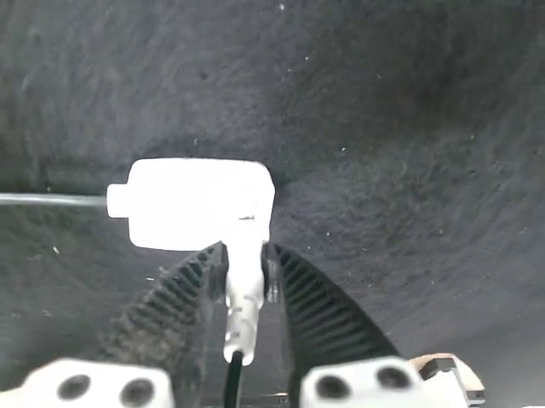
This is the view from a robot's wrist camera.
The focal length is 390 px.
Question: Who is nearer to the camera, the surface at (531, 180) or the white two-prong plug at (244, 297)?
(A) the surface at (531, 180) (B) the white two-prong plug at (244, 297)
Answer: B

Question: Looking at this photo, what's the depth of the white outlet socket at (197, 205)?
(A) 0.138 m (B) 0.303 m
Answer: A

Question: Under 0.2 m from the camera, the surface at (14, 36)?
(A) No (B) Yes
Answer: B

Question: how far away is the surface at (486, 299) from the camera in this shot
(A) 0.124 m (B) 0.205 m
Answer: B

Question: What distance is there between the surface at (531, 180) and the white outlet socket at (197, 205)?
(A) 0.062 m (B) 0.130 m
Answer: B

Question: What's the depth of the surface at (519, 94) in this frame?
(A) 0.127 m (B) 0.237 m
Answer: A

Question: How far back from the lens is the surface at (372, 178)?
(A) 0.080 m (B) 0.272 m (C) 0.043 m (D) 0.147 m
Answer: D

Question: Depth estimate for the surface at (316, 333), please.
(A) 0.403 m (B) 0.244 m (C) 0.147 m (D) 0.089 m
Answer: D

